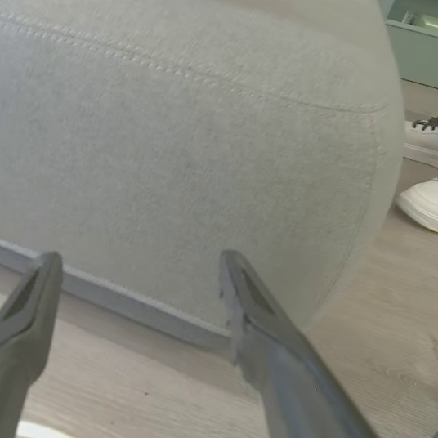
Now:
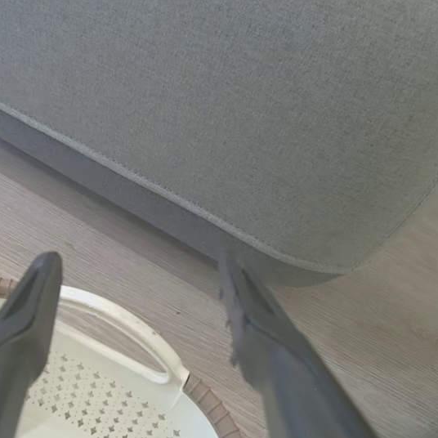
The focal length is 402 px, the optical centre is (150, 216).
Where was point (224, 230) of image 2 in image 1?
[173, 315]
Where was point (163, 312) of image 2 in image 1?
[132, 396]
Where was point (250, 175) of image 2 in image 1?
[183, 268]
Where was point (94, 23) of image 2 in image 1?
[19, 153]
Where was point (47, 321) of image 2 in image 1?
on the gripper
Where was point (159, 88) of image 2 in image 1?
[87, 203]
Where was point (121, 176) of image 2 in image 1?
[71, 274]
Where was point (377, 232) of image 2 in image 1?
[307, 303]
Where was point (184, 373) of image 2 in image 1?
out of view
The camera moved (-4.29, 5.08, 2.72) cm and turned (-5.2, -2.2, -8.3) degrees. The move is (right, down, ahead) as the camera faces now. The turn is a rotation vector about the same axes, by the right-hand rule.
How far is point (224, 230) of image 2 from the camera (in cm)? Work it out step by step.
Same point in image 1: (173, 315)
Lens distortion: small
Corrected for the turn = (173, 315) rotated by (5.2, 2.2, 8.3) degrees = (176, 281)
Shift in y = 281 - 230 = 51 px
Pixels from centre = 281 - 216 = 65 px
Depth = (focal length * move down - pixels from centre * move ahead) / shift = (402 * 5.08 - 65 * 2.72) / 51 = (2042.16 - 176.8) / 51 = 1865.36 / 51 = 36.6 cm
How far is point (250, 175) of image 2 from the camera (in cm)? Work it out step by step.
Same point in image 1: (183, 268)
Lens distortion: small
Corrected for the turn = (183, 268) rotated by (5.2, 2.2, 8.3) degrees = (193, 237)
Shift in y = 237 - 175 = 62 px
Pixels from centre = 237 - 216 = 21 px
Depth = (focal length * move down - pixels from centre * move ahead) / shift = (402 * 5.08 - 21 * 2.72) / 62 = (2042.16 - 57.12) / 62 = 1985.04 / 62 = 32.0 cm
